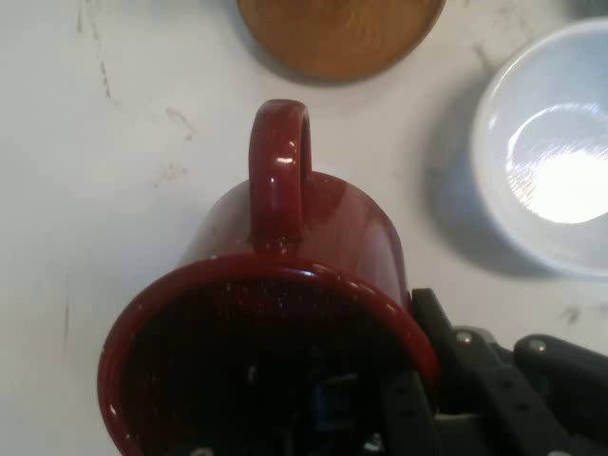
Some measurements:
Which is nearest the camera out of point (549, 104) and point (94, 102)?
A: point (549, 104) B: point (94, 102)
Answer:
A
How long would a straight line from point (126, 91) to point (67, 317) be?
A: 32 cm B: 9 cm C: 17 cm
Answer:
C
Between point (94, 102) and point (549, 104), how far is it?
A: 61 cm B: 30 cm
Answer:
B
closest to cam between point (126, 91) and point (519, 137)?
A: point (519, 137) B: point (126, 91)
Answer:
A
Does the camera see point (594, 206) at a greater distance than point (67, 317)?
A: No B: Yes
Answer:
A
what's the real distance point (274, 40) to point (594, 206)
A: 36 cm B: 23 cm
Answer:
B
